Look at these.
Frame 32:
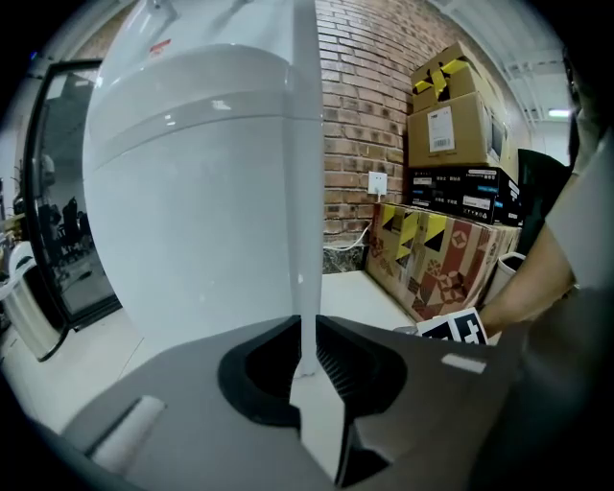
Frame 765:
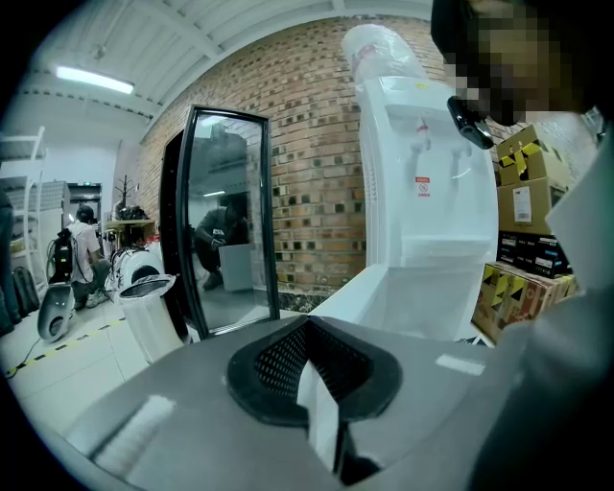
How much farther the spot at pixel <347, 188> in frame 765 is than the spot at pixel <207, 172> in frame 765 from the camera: 176 mm.
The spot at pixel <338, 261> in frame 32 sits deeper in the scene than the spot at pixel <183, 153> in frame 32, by 514 mm.
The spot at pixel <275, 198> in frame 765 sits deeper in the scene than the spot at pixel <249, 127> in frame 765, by 226 mm.
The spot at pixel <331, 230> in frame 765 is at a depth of 700 mm.
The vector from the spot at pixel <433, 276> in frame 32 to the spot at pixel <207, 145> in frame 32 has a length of 470 mm.
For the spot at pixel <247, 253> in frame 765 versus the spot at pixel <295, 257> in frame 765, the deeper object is the spot at pixel <295, 257> in frame 765.
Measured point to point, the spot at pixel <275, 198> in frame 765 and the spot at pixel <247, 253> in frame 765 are 352 mm apart.
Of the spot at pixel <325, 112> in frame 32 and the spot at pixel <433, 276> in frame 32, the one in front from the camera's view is the spot at pixel <433, 276> in frame 32.
